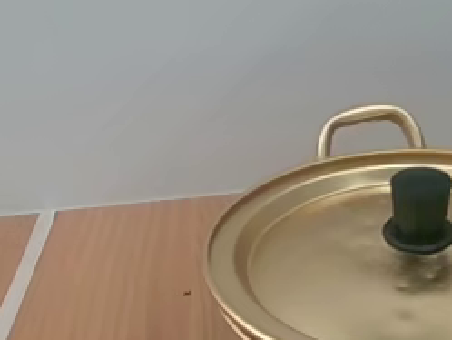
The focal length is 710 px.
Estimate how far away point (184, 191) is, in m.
0.501
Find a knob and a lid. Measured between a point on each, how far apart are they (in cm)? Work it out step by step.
Knob: pixel (420, 230), depth ≈ 26.7 cm
Lid: pixel (400, 266), depth ≈ 26.3 cm
Offset in the image plane ≈ 1.6 cm
Depth offset = 26.7 - 26.3 = 0.4 cm
Distance = √(offset in the image plane² + depth offset²) = √(1.6² + 0.4²) = 1.6 cm
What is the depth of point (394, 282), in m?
0.257
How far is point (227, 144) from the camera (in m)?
0.481
